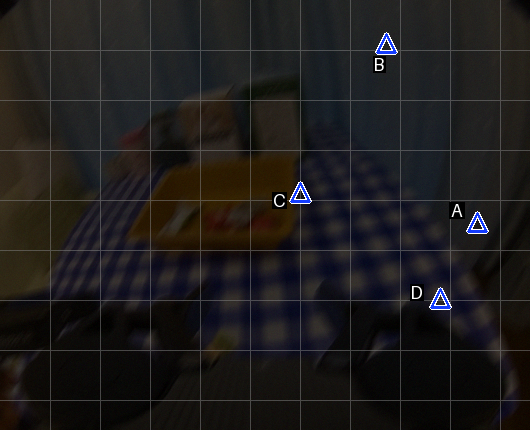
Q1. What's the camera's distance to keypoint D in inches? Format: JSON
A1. {"estimate_in": 10.2}

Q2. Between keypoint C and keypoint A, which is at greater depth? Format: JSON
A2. {"estimate": "keypoint A"}

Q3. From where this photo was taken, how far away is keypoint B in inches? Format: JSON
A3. {"estimate_in": 21.4}

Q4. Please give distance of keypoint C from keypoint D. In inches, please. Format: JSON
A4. {"estimate_in": 12.5}

